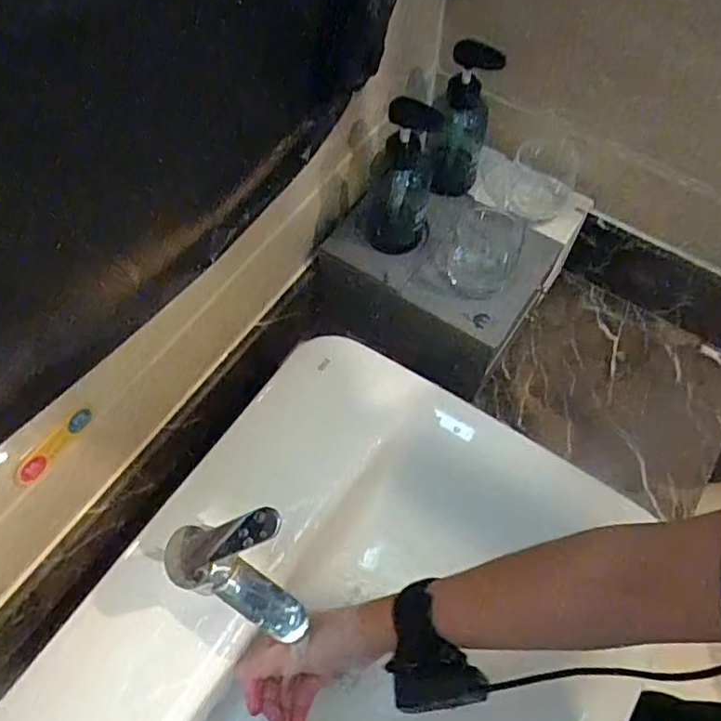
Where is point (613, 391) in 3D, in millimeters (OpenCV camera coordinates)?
(313, 39, 771)

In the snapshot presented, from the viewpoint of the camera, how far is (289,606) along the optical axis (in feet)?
1.59

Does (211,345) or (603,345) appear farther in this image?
(603,345)

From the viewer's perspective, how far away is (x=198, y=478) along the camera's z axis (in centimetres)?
61.6

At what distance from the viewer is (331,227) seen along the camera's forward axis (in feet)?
2.32

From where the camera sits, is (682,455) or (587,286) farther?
(587,286)

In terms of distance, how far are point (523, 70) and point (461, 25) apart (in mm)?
81

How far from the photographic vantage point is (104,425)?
0.62m

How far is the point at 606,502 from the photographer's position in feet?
2.04

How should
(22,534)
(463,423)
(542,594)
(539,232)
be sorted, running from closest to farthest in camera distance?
1. (542,594)
2. (22,534)
3. (463,423)
4. (539,232)

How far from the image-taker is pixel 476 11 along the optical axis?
0.56m

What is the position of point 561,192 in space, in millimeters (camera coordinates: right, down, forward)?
(232, -194, 725)

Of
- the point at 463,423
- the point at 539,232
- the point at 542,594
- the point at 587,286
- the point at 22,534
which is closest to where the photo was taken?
the point at 542,594

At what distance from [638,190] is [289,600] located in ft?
2.18

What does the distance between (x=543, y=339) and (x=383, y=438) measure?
274 millimetres

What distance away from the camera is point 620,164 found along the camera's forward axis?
0.76 metres

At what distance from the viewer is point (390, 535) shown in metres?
0.67

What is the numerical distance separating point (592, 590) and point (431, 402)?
0.28 m

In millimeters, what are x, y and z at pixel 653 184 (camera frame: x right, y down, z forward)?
(374, -224, 798)

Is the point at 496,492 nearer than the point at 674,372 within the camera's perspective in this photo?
Yes

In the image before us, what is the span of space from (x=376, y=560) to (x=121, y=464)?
11.10 inches

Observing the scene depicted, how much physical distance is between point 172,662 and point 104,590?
87mm

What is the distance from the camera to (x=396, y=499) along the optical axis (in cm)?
66.6
